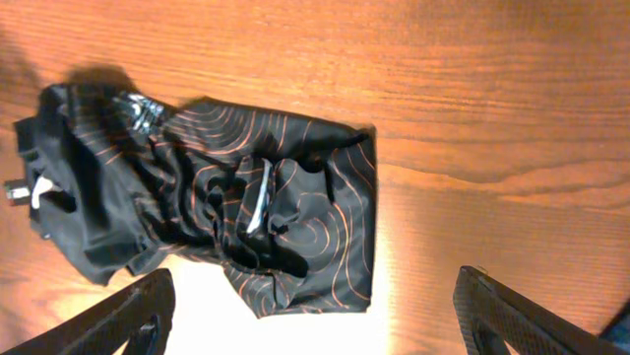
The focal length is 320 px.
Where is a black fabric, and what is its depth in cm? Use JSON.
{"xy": [158, 176], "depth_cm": 31.9}
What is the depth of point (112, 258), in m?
0.318
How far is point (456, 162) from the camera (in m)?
0.302
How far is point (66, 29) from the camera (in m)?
0.327
